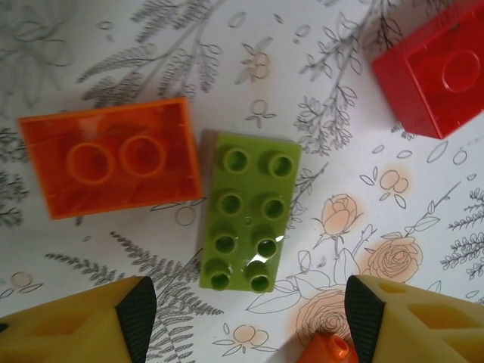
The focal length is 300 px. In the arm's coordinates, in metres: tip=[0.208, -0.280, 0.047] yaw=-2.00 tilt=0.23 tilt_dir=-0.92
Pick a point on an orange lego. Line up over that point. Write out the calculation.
Orange lego: pixel (113, 155)
Spot straight below the gripper: (243, 254)
Error right in the image ~ -0.040 m
Error up in the image ~ 0.043 m
Image right, in the arm's axes = (cos(yaw), sin(yaw)) = (cos(-2.00), sin(-2.00)) = (-0.416, -0.909)
Image up, in the arm's axes = (-sin(yaw), cos(yaw)) = (0.909, -0.416)
Move = error right * image right + error up * image up = -0.040 * (-0.416, -0.909) + 0.043 * (0.909, -0.416) = (0.056, 0.018) m
New position = tip + move = (0.208, -0.280) + (0.056, 0.018) = (0.264, -0.262) m
Distance to move = sqrt(0.056**2 + 0.018**2) = 0.059 m
Lined up before the move (within 0.02 m)? 0.059 >= 0.02, so no
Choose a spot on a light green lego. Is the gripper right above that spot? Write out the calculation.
Light green lego: pixel (246, 219)
Spot straight below the gripper: (243, 254)
Error right in the image ~ 0.002 m
Error up in the image ~ 0.015 m
Image right, in the arm's axes = (cos(yaw), sin(yaw)) = (cos(-2.00), sin(-2.00)) = (-0.416, -0.909)
Image up, in the arm's axes = (-sin(yaw), cos(yaw)) = (0.909, -0.416)
Move = error right * image right + error up * image up = 0.002 * (-0.416, -0.909) + 0.015 * (0.909, -0.416) = (0.013, -0.008) m
New position = tip + move = (0.208, -0.280) + (0.013, -0.008) = (0.221, -0.288) m
Distance to move = sqrt(0.013**2 + (-0.008)**2) = 0.015 m
Lined up (within 0.02 m)? 0.015 < 0.02, so yes
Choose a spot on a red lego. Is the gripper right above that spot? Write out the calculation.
Red lego: pixel (435, 72)
Spot straight below the gripper: (243, 254)
Error right in the image ~ 0.061 m
Error up in the image ~ 0.066 m
Image right, in the arm's axes = (cos(yaw), sin(yaw)) = (cos(-2.00), sin(-2.00)) = (-0.416, -0.909)
Image up, in the arm's axes = (-sin(yaw), cos(yaw)) = (0.909, -0.416)
Move = error right * image right + error up * image up = 0.061 * (-0.416, -0.909) + 0.066 * (0.909, -0.416) = (0.035, -0.083) m
New position = tip + move = (0.208, -0.280) + (0.035, -0.083) = (0.243, -0.363) m
Distance to move = sqrt(0.035**2 + (-0.083)**2) = 0.090 m
Lined up (within 0.02 m)? 0.090 >= 0.02, so no
